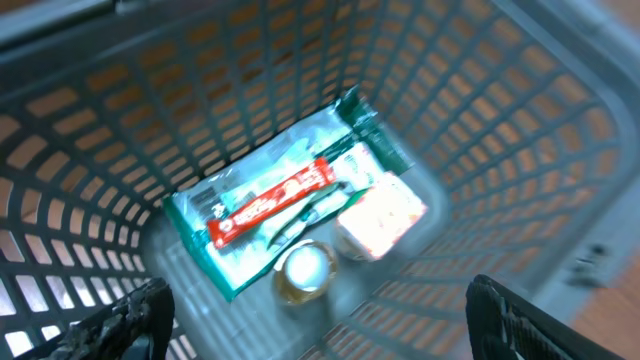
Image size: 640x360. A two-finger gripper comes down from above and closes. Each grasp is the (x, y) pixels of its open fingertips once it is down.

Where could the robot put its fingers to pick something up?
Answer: [[350, 192], [400, 248]]

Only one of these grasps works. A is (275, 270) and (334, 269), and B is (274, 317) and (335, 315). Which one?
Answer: A

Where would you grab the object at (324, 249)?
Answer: [[287, 241], [323, 306]]

